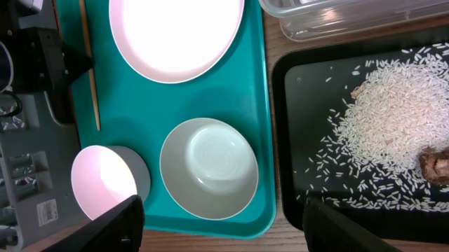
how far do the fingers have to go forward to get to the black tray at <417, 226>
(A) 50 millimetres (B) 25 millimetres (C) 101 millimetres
(C)
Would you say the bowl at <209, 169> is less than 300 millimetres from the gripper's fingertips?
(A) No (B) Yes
(B)
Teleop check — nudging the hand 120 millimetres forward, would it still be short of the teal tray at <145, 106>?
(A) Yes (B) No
(A)
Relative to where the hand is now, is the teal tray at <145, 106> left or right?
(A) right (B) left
(B)
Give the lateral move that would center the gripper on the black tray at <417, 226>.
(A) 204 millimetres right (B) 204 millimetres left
(A)
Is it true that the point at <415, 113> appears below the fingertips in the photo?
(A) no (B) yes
(A)
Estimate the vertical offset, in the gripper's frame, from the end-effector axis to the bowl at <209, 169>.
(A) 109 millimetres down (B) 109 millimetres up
(A)
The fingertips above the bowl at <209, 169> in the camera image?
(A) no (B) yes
(A)
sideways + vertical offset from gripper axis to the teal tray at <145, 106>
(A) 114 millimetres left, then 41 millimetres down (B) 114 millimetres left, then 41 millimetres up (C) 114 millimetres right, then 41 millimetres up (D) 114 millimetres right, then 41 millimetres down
(A)
